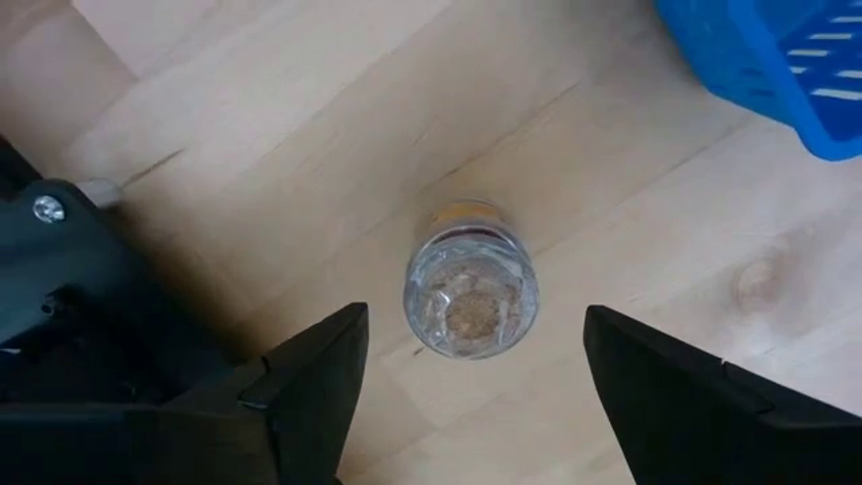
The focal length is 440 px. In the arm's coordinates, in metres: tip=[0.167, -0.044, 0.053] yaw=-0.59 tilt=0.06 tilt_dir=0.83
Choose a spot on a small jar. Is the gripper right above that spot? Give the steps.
Small jar: at (470, 297)
Spot straight below the gripper: (471, 305)
Gap right in the image ≈ 0.000 m
Gap up in the image ≈ 0.002 m
Image right, in the arm's axes = (cos(yaw), sin(yaw)) = (cos(-0.59), sin(-0.59)) = (0.831, -0.556)
Image up, in the arm's axes = (-sin(yaw), cos(yaw)) = (0.556, 0.831)
Move = gap right * image right + gap up * image up = 0.000 * (0.831, -0.556) + 0.002 * (0.556, 0.831) = (0.001, 0.002) m
Goal = tip + move = (0.167, -0.044) + (0.001, 0.002) = (0.168, -0.042) m
Distance to move = sqrt(0.001^2 + 0.002^2) = 0.002 m
Lined up (within 0.02 m)? 0.002 < 0.02, so yes
